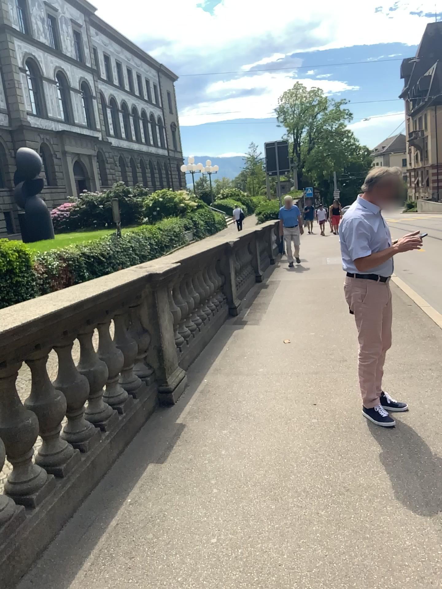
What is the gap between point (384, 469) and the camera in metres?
2.69

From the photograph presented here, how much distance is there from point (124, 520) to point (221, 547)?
0.51 metres

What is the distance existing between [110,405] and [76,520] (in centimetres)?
83

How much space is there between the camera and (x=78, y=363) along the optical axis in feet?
9.24

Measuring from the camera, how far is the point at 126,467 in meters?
2.85

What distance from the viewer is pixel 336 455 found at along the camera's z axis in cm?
286

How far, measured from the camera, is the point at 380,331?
3219mm

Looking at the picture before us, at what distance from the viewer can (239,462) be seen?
9.36ft

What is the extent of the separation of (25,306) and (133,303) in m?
1.29

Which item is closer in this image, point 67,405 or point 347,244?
point 67,405

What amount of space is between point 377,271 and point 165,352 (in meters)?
1.69

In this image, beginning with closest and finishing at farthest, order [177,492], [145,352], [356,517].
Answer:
[356,517] → [177,492] → [145,352]

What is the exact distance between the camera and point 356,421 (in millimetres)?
3279

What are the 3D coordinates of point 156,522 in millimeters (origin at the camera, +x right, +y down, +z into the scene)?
(-301, 1111, 2326)

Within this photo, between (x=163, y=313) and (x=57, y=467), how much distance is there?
5.25 ft

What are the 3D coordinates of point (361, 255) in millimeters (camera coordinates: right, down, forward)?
(895, -207, 3105)

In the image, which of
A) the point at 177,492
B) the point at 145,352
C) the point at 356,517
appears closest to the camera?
the point at 356,517

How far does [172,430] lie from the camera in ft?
10.9

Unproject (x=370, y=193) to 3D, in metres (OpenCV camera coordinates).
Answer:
(0.95, -0.60, 3.09)

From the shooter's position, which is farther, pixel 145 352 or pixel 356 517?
pixel 145 352

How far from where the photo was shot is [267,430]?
10.6ft

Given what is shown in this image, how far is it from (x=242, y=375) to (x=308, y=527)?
6.87 ft
